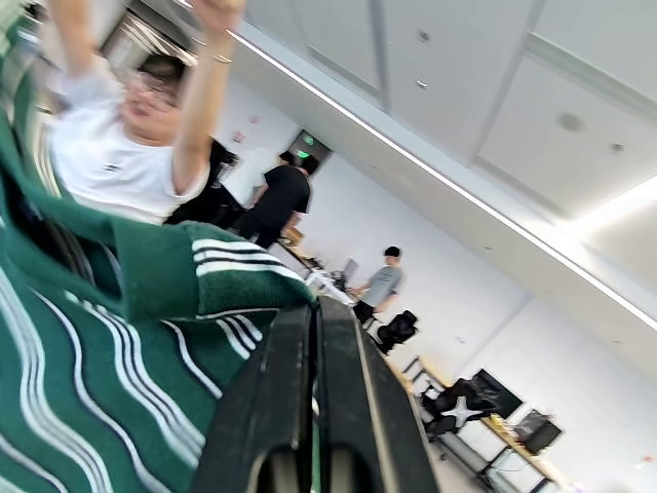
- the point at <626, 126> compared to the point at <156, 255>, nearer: The point at <156, 255>.
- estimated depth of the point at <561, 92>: 1.88 m.
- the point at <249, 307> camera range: 0.09 m.
